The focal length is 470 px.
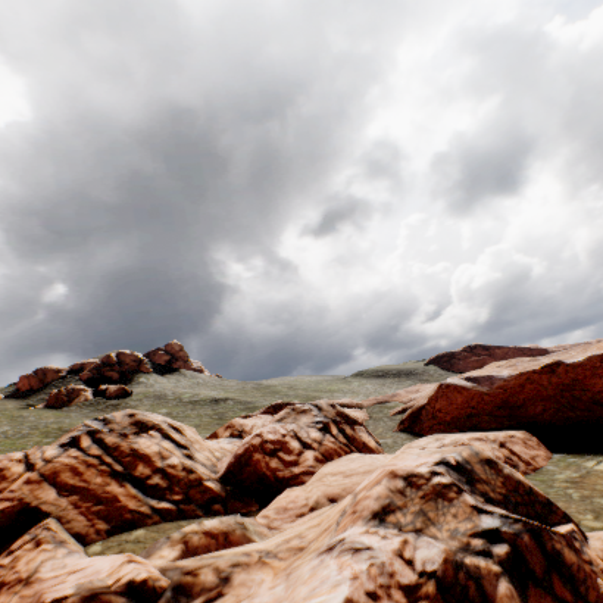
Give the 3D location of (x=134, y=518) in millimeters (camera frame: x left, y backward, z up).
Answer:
(10189, -28483, -13610)

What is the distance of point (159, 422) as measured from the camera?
37.0 m

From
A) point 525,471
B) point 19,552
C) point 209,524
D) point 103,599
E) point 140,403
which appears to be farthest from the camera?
point 140,403

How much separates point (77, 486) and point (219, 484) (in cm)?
869

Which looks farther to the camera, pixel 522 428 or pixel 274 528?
pixel 522 428

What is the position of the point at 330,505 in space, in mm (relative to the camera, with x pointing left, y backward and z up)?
(-1781, -26932, -12467)

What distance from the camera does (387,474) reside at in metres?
16.6

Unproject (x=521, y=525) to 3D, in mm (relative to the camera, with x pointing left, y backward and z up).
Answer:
(-6812, -13204, -6998)

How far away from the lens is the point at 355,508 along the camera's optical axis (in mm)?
16154

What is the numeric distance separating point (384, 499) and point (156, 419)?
26478 mm

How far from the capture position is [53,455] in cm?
3124

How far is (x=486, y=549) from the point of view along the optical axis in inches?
492

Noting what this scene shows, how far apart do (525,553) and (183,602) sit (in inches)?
477

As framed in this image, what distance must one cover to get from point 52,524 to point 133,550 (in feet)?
16.4

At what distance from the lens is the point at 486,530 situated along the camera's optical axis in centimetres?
1314

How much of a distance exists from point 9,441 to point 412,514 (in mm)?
53951

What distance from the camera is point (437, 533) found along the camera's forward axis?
13425 mm

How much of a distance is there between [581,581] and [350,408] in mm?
49325

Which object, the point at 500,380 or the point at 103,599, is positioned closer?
the point at 103,599

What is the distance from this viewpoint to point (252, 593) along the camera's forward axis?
15.5 m

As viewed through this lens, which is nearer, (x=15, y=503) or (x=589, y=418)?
(x=15, y=503)

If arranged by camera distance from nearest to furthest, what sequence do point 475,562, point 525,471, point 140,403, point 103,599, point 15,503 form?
point 475,562 → point 103,599 → point 15,503 → point 525,471 → point 140,403

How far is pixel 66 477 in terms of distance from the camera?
2975 cm
